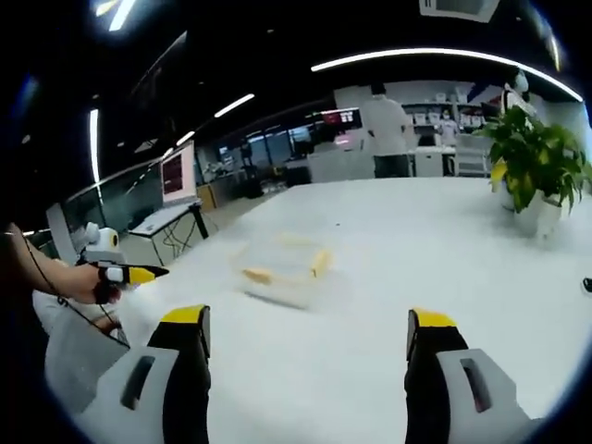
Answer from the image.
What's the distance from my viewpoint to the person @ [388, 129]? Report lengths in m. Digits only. 2.07
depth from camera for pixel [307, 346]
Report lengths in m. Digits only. 0.23
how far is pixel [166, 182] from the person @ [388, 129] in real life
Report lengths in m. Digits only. 2.37
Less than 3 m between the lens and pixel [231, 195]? no
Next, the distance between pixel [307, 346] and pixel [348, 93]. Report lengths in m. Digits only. 5.64
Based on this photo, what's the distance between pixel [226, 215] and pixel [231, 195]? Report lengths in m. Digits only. 1.17
